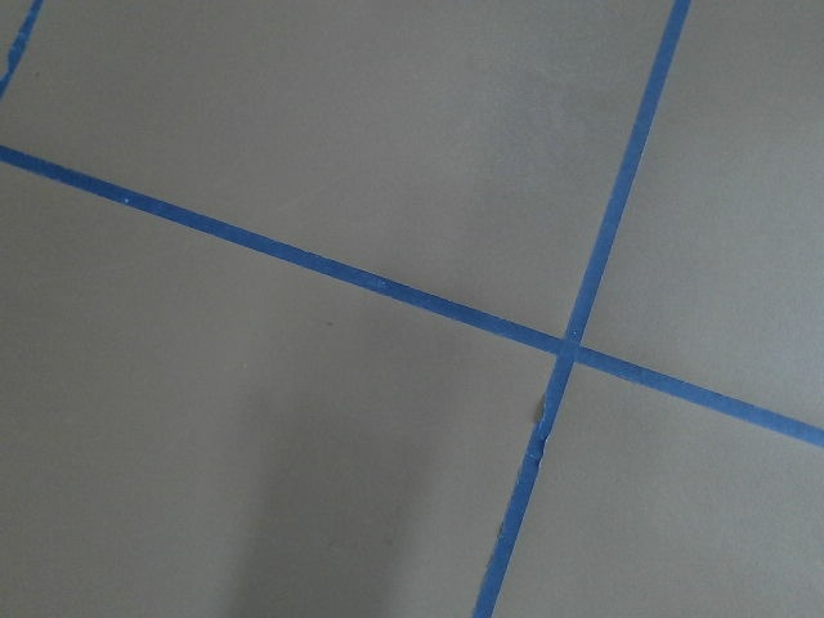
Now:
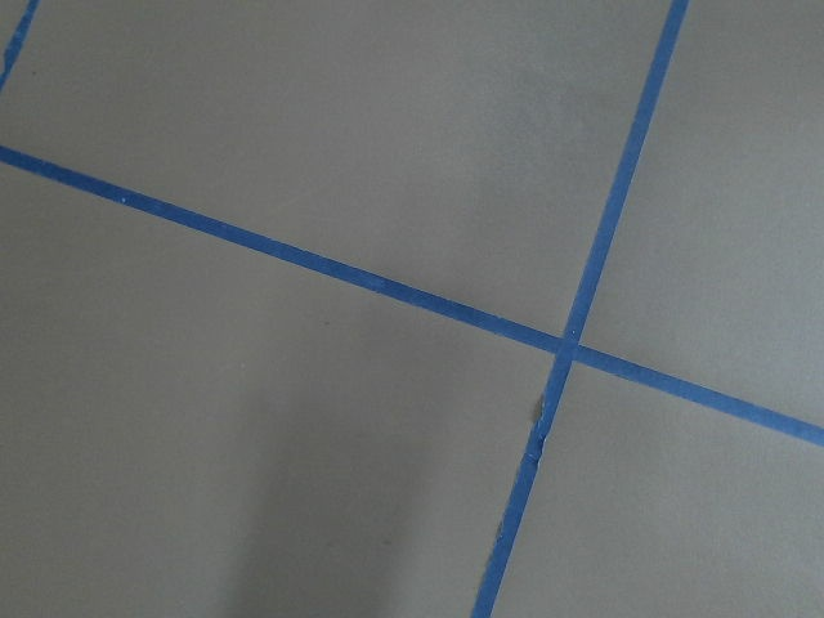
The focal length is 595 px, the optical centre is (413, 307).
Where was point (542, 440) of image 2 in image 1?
[543, 441]
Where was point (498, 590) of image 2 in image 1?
[500, 590]
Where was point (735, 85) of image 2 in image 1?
[736, 87]
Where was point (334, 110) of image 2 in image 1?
[336, 111]
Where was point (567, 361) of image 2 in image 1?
[568, 362]
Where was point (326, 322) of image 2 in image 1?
[328, 323]
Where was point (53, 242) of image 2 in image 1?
[55, 243]
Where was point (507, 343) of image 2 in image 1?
[509, 344]
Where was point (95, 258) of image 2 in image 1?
[98, 258]
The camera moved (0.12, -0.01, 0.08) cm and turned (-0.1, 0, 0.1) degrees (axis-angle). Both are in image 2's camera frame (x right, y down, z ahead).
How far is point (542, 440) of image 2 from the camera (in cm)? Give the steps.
Same point in image 1: (543, 441)
Lens distortion: small
With the camera's turn undone = (543, 441) rotated by (0.1, 0, -0.1) degrees = (543, 440)
Shift in x = 543 - 542 = 1 px, too small to triangulate
Depth: about 34.8 cm
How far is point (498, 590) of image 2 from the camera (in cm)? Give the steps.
Same point in image 1: (500, 590)
Lens distortion: small
With the camera's turn undone = (500, 590) rotated by (0.1, 0, -0.1) degrees = (500, 589)
Shift in x = 500 - 498 = 2 px, too small to triangulate
Depth: about 33.7 cm
